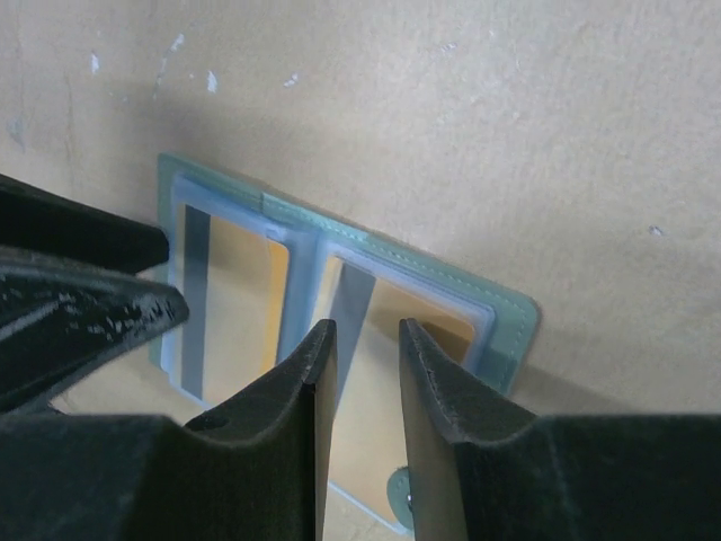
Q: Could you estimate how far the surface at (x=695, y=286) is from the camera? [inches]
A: Approximately 4.5 inches.
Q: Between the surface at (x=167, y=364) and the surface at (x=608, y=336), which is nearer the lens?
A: The surface at (x=608, y=336).
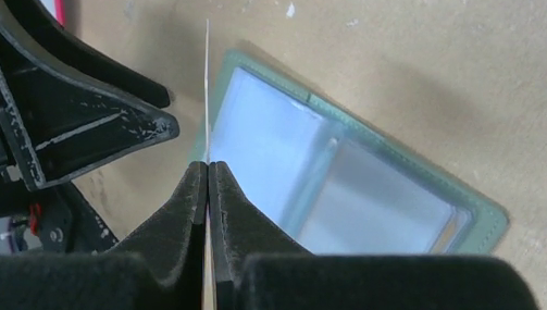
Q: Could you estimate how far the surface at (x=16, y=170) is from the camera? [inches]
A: Approximately 9.3 inches.
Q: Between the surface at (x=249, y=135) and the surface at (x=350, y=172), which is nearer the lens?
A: The surface at (x=350, y=172).
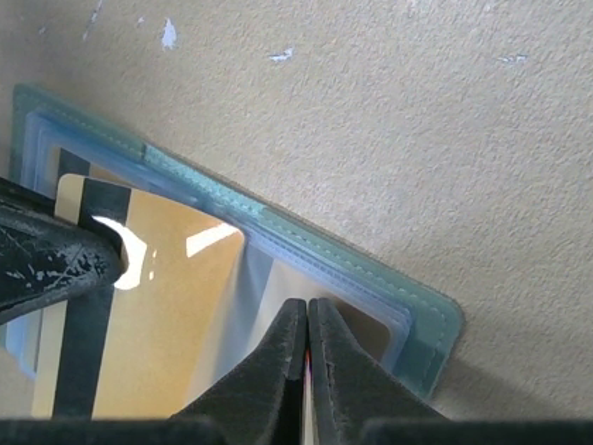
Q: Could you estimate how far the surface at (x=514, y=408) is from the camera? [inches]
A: Approximately 5.4 inches.
